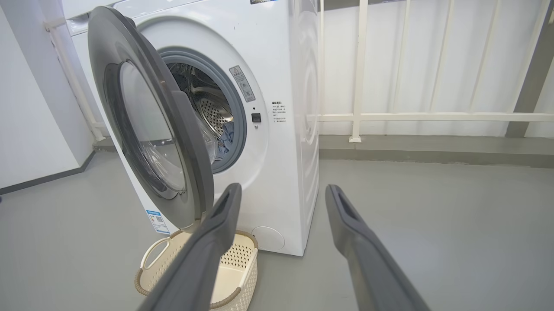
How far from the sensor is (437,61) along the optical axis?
3.374ft

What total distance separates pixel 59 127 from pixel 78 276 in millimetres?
1138

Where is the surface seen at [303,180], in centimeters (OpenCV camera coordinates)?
(7.6, 7.1, 57.6)

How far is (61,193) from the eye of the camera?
121.4 cm

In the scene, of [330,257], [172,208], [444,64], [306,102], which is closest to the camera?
[172,208]

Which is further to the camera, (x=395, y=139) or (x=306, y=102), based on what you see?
(x=395, y=139)

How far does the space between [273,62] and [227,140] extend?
322 millimetres

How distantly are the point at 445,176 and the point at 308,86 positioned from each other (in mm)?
850

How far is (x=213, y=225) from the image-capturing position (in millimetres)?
75

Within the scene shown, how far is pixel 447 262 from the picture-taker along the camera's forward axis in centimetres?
57.9

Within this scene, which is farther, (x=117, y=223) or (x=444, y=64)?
(x=444, y=64)

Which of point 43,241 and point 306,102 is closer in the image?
point 306,102

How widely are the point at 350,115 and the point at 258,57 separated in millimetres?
874

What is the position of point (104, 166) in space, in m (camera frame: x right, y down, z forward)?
(-1.253, 0.090, 1.513)

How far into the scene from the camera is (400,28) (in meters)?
1.015

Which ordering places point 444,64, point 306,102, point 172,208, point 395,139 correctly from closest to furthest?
1. point 172,208
2. point 306,102
3. point 444,64
4. point 395,139

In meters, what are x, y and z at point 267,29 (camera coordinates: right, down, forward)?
(-0.016, -0.236, 0.393)

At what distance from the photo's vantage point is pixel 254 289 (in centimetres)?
57.2

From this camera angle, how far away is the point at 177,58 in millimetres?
475

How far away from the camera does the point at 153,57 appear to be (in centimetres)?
27.5

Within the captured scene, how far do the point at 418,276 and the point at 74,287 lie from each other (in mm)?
1024

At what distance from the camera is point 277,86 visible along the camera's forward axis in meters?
0.432

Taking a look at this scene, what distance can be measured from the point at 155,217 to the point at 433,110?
1.403 meters
